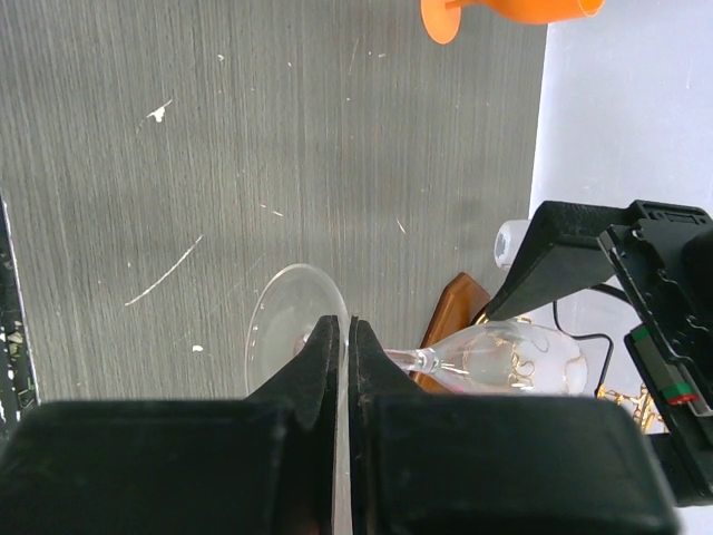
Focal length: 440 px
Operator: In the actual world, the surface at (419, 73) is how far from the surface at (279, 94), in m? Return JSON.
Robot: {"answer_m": 0.19}
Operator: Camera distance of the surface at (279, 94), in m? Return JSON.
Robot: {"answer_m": 0.38}
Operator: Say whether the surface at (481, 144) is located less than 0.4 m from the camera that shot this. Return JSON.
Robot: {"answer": false}
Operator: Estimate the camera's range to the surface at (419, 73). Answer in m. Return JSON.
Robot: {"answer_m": 0.50}
